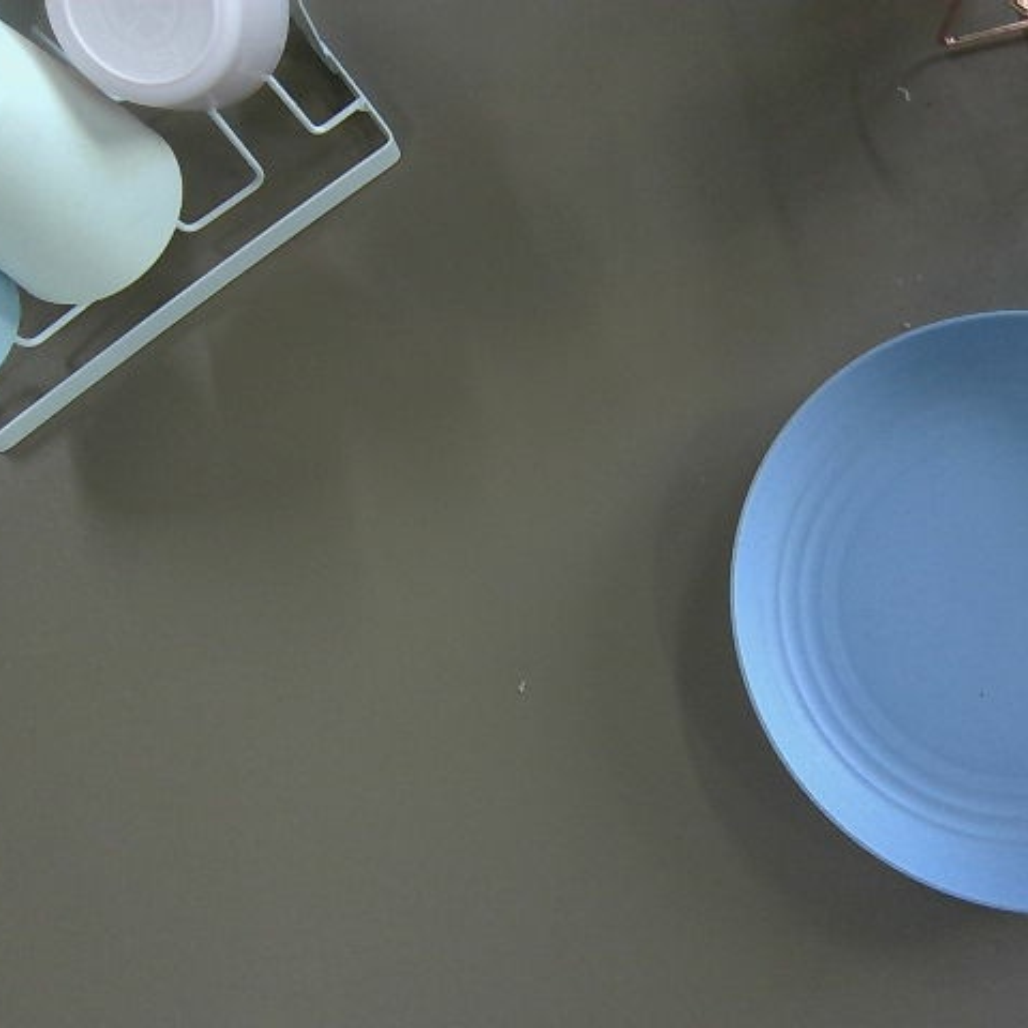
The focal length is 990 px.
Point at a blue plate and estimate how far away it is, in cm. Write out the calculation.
Pixel: (1001, 611)
Edge pixels: (983, 313), (983, 904)
Size in pixels = 904 - 313 = 591 px
Actual size ≈ 22.4 cm
Depth = focal length * actual size / size in pixels = 990 * 22.4 / 591 = 37.5 cm
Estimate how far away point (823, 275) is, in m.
0.43
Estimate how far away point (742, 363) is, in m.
0.42
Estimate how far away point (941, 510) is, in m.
0.40
